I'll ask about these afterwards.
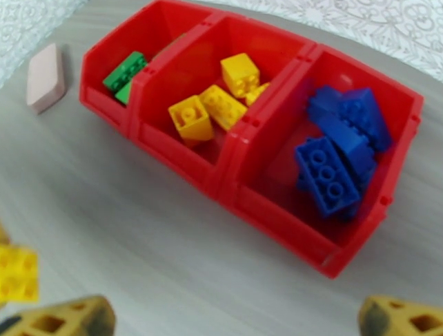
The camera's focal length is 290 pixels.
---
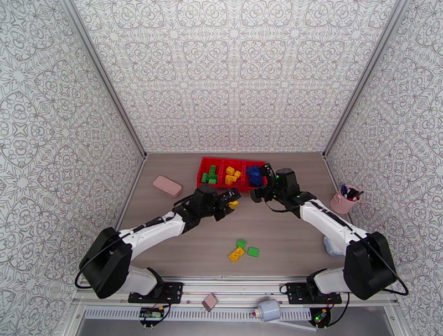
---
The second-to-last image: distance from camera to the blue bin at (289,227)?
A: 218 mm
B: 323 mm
A: 218 mm

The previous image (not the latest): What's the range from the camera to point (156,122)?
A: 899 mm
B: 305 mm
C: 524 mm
B: 305 mm

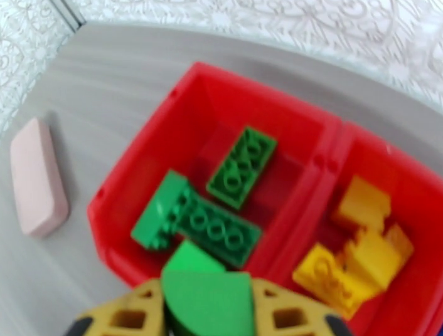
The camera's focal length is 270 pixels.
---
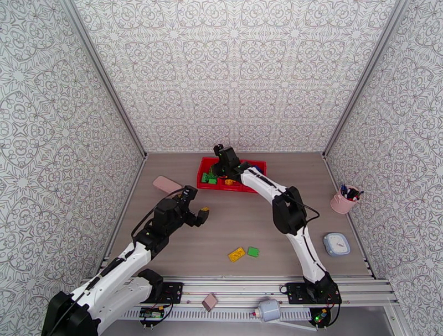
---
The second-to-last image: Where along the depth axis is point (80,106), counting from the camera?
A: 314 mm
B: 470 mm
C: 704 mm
A: 314 mm

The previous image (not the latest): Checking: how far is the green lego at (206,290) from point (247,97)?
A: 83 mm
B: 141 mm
B: 141 mm

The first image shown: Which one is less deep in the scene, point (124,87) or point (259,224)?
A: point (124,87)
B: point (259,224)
B: point (259,224)

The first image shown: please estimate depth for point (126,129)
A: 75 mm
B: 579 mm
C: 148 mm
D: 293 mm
D: 293 mm

